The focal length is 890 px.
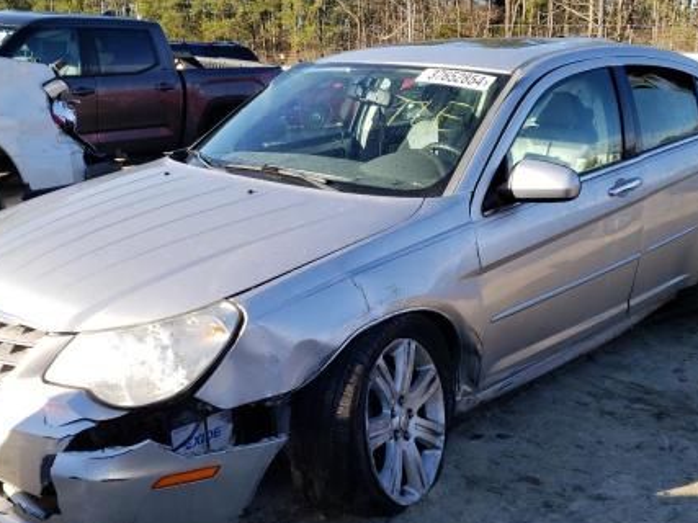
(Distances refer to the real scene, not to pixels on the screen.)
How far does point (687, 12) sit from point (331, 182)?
39.9m

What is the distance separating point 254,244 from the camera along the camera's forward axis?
9.64ft

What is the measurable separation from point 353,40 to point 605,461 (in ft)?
170

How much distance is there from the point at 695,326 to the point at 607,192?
1.74 metres

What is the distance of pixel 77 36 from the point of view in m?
8.76

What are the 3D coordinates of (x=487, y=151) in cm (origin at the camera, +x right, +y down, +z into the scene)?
(54, -43, 350)

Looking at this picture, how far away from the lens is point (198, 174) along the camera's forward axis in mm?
3836

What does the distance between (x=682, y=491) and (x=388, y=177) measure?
164 centimetres

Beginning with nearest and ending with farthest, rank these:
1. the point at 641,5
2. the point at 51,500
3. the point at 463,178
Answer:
the point at 51,500 → the point at 463,178 → the point at 641,5

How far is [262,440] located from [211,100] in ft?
24.1

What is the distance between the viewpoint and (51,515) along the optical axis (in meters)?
2.49

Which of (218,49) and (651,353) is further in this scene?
(218,49)

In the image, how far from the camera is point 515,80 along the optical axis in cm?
376

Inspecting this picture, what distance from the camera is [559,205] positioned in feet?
12.2

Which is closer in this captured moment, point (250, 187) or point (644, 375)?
point (250, 187)

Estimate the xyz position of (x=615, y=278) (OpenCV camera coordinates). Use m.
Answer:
(1.23, 0.08, 4.09)

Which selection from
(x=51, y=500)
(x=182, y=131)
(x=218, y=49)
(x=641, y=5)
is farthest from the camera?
(x=641, y=5)

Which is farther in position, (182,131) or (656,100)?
(182,131)

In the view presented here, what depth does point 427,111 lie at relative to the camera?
3785mm

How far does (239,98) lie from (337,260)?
731cm

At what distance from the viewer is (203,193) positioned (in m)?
3.51

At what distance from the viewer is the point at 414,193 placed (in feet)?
11.0

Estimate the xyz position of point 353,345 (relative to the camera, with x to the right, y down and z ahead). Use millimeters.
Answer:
(16, 272, 2870)
